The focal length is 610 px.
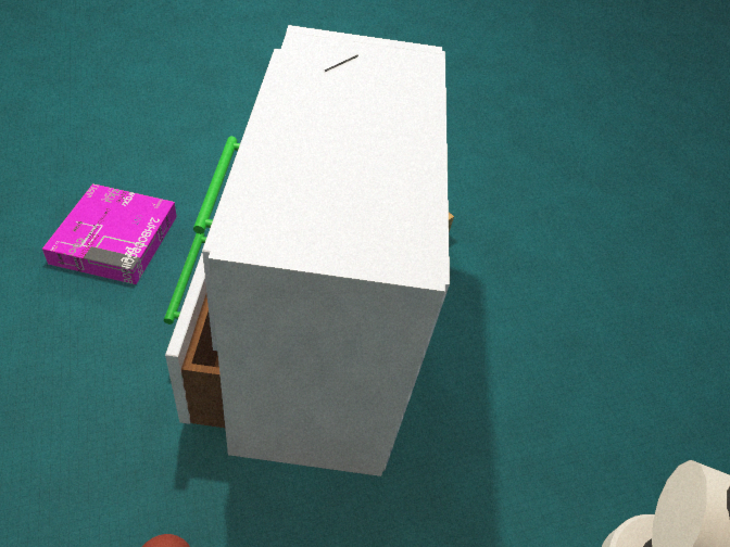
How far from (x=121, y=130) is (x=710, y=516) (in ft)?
3.177

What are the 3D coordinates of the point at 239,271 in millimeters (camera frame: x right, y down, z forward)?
(-91, -1, 443)

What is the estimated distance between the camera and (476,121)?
3.833 feet

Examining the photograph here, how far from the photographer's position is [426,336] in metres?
0.483

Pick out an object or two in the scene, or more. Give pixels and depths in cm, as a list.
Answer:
- box [111,233]: 82.4 cm

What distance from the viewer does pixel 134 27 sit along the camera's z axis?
1250 millimetres

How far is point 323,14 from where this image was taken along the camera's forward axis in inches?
54.42

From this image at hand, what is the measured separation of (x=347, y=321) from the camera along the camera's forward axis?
18.76 inches

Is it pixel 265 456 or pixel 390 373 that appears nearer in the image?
pixel 390 373

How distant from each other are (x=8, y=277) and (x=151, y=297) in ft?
0.627

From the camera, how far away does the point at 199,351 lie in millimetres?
628

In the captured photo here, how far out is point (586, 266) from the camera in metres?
0.940

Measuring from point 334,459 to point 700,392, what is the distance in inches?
19.44

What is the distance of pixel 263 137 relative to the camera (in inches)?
21.09

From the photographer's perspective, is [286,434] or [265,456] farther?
[265,456]

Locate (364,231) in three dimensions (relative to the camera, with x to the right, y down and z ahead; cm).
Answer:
(-0.1, -3.2, 47.2)

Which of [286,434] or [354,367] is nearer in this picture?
[354,367]

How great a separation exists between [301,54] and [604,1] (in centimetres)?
127.8
